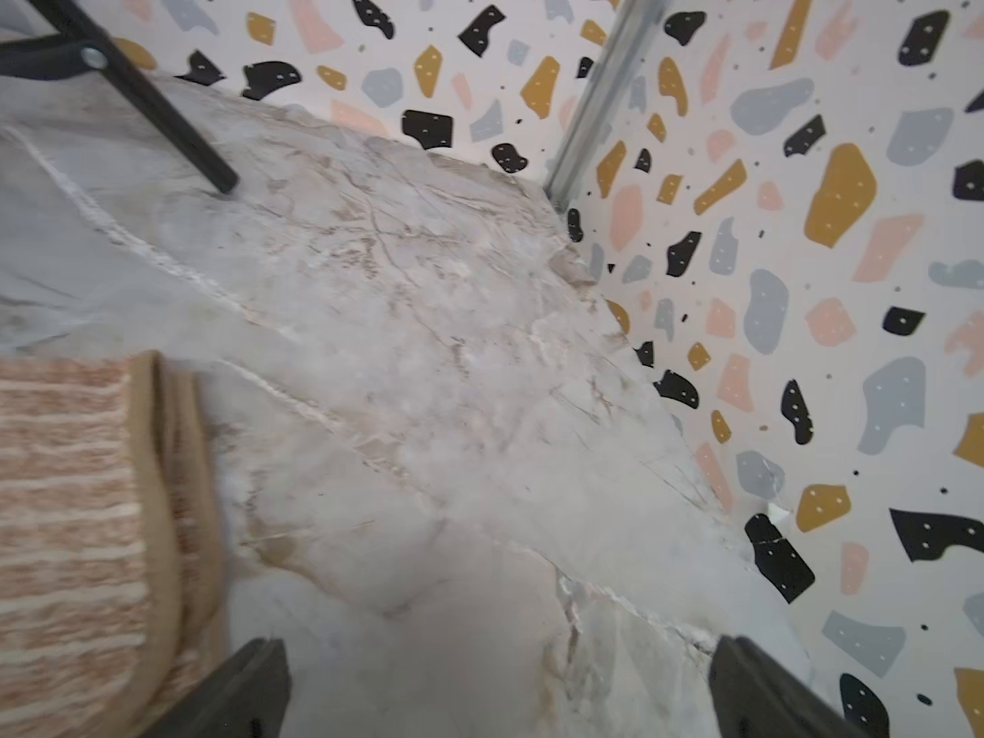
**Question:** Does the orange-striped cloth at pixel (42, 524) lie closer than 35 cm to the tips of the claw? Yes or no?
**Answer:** yes

